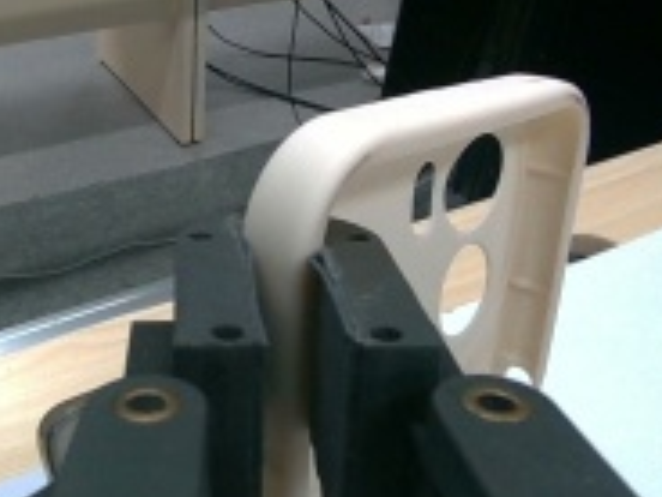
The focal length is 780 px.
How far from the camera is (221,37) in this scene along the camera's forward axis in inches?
92.66

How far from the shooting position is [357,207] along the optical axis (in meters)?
0.143

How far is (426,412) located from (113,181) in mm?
1728

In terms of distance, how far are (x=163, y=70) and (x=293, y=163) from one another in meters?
1.835

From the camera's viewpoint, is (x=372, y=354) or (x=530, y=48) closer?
(x=372, y=354)

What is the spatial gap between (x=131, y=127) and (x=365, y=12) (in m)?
0.748

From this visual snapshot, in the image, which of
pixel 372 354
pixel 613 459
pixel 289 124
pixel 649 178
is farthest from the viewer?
pixel 289 124

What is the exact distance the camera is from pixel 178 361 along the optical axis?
0.258 feet

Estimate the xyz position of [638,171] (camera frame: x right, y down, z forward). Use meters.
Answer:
(0.242, -0.063, 0.669)

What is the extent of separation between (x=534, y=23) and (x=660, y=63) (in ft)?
0.733

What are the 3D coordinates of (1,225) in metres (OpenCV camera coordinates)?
(-0.691, -0.048, 1.563)

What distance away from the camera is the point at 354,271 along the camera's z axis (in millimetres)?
95

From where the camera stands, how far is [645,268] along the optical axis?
1.727 ft

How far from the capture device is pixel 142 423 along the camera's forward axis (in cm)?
6.7

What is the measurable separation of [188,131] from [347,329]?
183.6 cm

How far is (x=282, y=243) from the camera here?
104mm

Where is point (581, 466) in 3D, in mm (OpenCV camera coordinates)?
(20, 17, 67)

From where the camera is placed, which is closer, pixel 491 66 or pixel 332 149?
pixel 332 149

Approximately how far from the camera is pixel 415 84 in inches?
66.06

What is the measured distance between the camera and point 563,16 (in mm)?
1498

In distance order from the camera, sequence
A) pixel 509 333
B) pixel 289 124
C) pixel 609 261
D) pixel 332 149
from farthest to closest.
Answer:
pixel 289 124 > pixel 609 261 > pixel 509 333 > pixel 332 149

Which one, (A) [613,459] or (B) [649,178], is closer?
(A) [613,459]
